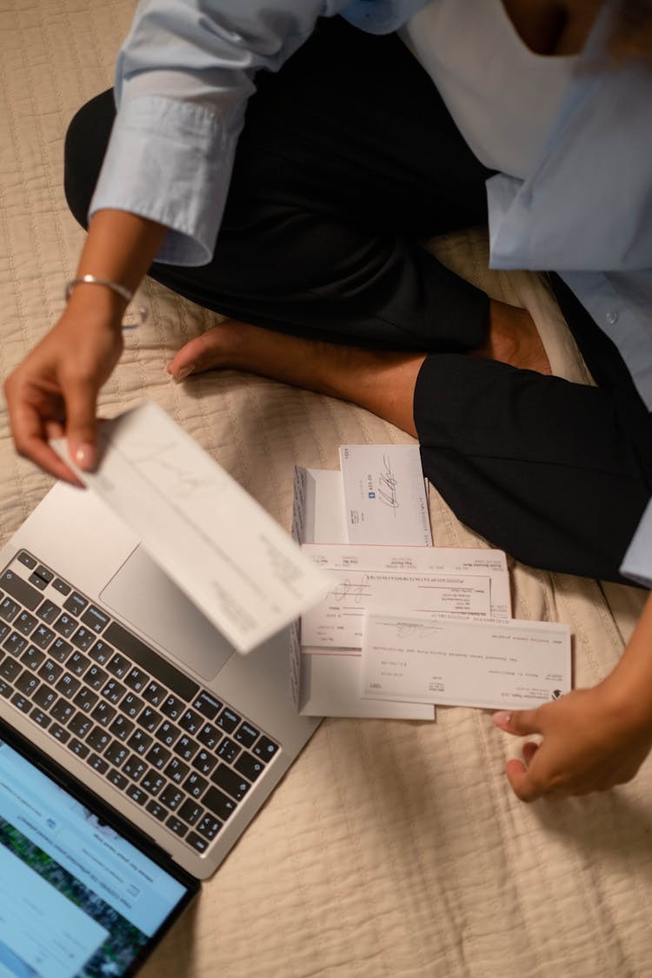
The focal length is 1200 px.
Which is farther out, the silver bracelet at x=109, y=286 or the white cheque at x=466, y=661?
white cheque
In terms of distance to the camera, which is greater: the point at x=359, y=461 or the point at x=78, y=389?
point at x=359, y=461
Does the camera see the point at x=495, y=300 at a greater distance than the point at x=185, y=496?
Yep.
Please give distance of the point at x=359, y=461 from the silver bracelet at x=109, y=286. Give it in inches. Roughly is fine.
11
